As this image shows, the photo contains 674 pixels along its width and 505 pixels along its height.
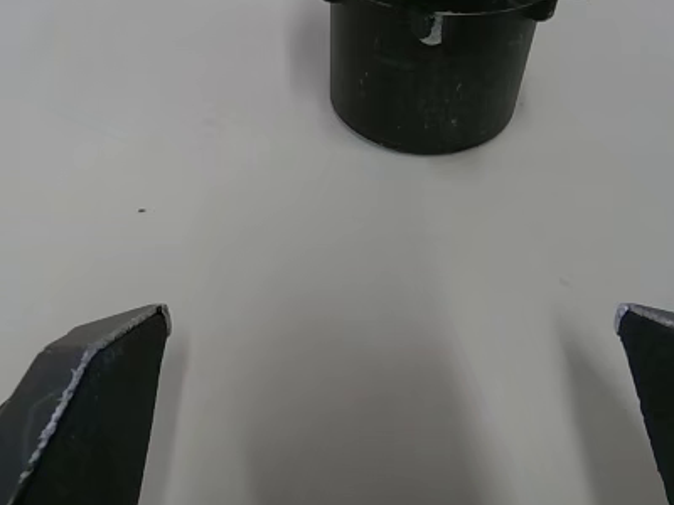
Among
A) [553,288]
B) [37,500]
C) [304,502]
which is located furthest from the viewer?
[553,288]

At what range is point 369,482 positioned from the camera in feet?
0.349

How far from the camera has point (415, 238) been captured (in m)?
0.139

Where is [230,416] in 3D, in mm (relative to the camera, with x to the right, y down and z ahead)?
(-19, 28, 114)

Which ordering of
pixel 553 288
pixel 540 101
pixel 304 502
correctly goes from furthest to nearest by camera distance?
pixel 540 101 > pixel 553 288 > pixel 304 502

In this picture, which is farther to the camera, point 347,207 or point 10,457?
point 347,207

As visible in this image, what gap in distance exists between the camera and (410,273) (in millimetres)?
133

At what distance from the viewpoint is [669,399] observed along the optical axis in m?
0.085

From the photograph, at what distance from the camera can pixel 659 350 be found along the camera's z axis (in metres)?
0.088

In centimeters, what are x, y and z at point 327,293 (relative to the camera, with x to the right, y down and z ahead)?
(-0.2, 0.8, 12.9)

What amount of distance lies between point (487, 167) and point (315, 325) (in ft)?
0.190

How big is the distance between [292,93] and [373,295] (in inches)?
2.65

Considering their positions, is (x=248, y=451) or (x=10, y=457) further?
(x=248, y=451)

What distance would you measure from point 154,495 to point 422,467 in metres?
0.044

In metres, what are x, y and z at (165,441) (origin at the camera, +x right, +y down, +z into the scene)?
(-0.029, 0.032, 0.111)

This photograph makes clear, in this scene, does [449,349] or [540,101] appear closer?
[449,349]

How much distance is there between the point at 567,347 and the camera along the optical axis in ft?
0.399

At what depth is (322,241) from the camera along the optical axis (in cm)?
13.8

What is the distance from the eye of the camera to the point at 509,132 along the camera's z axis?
16.1cm

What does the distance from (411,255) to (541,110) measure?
5.9 centimetres

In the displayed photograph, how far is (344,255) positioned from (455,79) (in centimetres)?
4.4

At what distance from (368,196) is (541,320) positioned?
0.152ft

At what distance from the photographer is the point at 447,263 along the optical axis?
13.4cm
